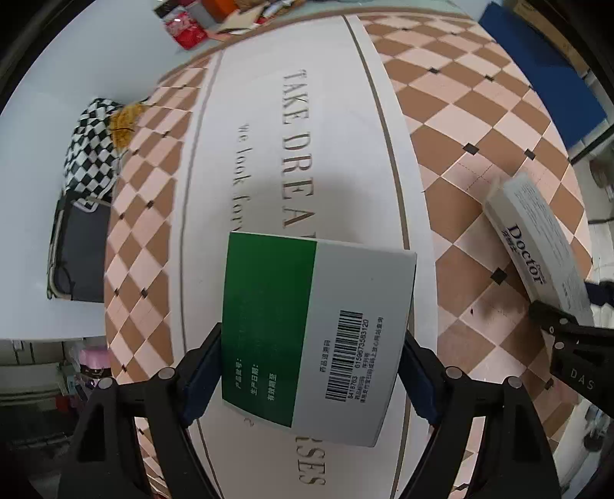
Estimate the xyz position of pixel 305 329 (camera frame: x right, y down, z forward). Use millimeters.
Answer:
(-1, 25, 83)

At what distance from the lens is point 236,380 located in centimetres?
9.0

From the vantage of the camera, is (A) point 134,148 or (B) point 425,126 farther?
(A) point 134,148

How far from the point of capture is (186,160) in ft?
0.776

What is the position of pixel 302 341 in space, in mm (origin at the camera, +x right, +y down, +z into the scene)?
(-2, 29, 83)

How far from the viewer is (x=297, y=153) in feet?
0.642

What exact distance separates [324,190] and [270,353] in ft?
0.458

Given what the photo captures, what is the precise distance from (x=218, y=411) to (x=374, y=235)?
0.223 m

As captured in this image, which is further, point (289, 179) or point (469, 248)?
point (289, 179)

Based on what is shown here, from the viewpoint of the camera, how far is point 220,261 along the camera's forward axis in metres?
0.205

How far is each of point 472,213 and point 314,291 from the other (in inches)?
6.06

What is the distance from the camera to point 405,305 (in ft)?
0.248

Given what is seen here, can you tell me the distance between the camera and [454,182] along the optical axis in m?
0.157

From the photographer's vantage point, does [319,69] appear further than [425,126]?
Yes

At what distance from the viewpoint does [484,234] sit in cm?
14.7

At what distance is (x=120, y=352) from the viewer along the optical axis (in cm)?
24.4

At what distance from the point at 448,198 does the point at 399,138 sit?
0.217ft
